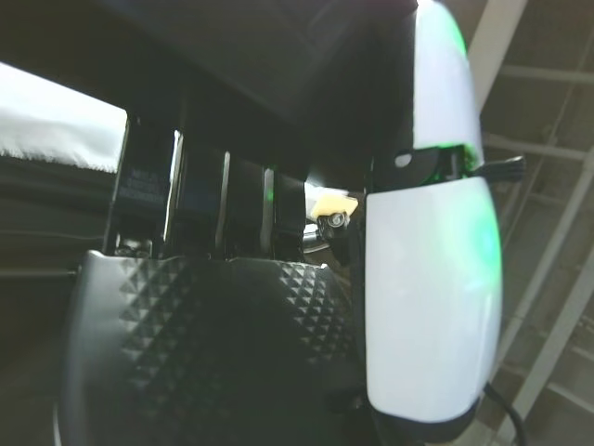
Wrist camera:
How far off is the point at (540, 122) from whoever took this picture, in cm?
Estimated at 189.5 cm.
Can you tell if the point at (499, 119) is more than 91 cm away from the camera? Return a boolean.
true
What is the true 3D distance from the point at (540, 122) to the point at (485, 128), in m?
Close to 0.310 m.
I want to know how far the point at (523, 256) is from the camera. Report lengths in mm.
2006 mm, roughly.
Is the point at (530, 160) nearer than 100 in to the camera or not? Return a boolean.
true
